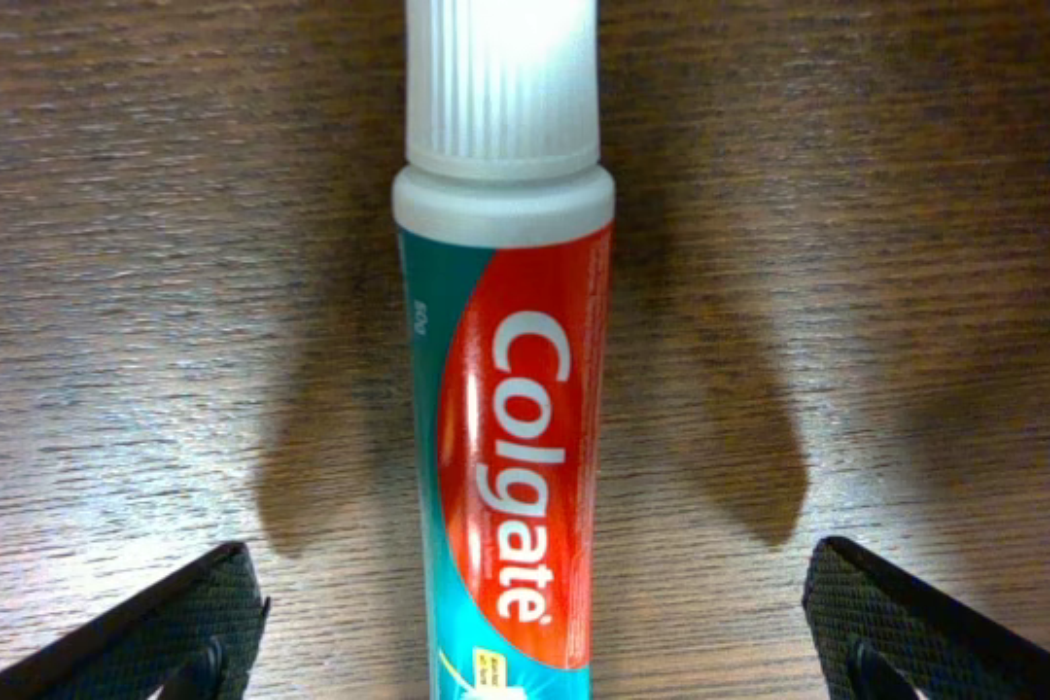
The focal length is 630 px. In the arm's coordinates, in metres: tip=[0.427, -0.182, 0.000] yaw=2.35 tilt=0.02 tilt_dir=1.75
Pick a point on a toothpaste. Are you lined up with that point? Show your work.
Toothpaste: pixel (502, 191)
Spot straight below the gripper: (533, 574)
Offset right in the picture ≈ -0.003 m
Offset up in the picture ≈ 0.061 m
Picture right, in the arm's axes = (cos(yaw), sin(yaw)) = (cos(2.35), sin(2.35)) = (-0.703, 0.711)
Picture up, in the arm's axes = (-sin(yaw), cos(yaw)) = (-0.711, -0.703)
Move = offset right × picture right + offset up × picture up = -0.003 × (-0.703, 0.711) + 0.061 × (-0.711, -0.703) = (-0.041, -0.045) m
Goal = tip + move = (0.427, -0.182) + (-0.041, -0.045) = (0.386, -0.227) m
Length of the move = √((-0.041)² + (-0.045)²) = 0.061 m
Lined up (within 0.02 m)? 0.061 ≥ 0.02, so no
